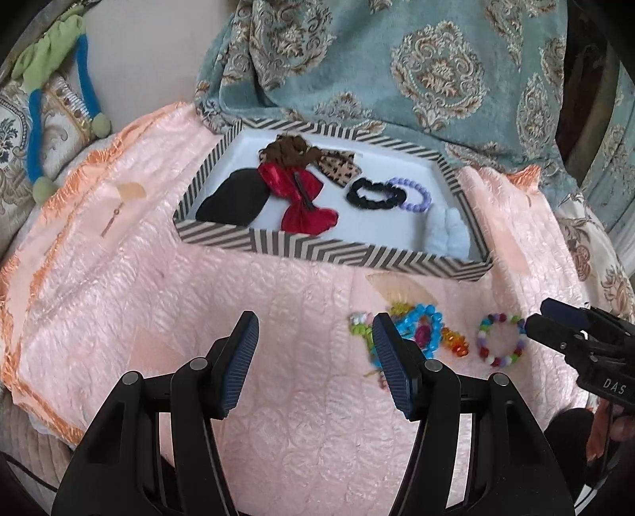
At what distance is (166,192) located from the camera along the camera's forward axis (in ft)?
0.788

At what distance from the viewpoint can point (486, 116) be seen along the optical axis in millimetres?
349

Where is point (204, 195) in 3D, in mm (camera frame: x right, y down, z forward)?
(-125, -73, 252)

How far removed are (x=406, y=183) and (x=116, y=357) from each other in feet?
1.285

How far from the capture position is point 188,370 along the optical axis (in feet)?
0.229

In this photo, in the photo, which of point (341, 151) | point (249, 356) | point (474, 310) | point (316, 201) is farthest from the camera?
point (341, 151)

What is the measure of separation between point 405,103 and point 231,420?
20.41 inches

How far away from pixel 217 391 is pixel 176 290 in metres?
0.154

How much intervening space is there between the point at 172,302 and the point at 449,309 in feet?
0.847

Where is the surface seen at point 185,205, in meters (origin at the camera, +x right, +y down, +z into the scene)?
(-0.127, -0.054, 0.214)

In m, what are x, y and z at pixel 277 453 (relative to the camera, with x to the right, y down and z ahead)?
(-0.026, 0.134, 0.130)

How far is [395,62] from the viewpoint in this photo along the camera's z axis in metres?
0.325

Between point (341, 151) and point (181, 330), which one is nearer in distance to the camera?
point (181, 330)

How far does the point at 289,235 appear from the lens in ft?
0.651

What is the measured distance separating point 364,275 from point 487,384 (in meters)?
0.168

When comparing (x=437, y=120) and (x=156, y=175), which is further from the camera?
(x=437, y=120)

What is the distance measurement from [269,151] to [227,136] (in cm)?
8.2

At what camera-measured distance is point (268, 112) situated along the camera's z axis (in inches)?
15.17

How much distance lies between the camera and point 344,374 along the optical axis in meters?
0.169

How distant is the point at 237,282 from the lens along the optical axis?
206 millimetres

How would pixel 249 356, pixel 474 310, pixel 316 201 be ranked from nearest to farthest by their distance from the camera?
pixel 249 356 < pixel 474 310 < pixel 316 201

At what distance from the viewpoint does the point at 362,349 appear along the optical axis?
0.183 m

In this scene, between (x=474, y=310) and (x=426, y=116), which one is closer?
(x=474, y=310)
